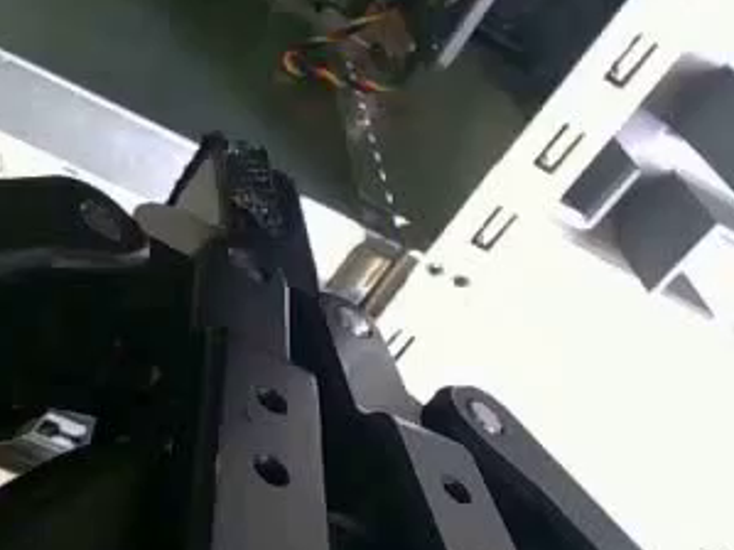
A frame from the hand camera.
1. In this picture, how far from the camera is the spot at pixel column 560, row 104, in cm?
It's roughly 20.4 cm from the lens.
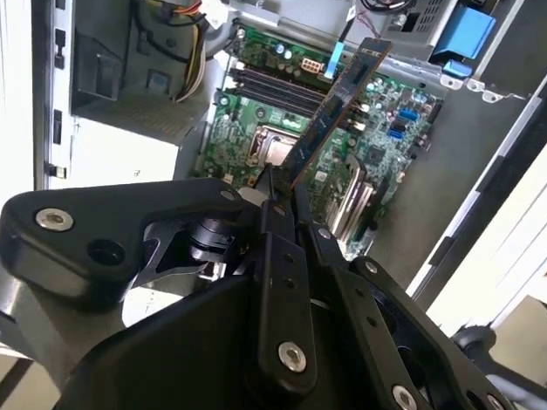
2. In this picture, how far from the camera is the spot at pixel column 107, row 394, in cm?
It's roughly 5.1 cm from the lens.
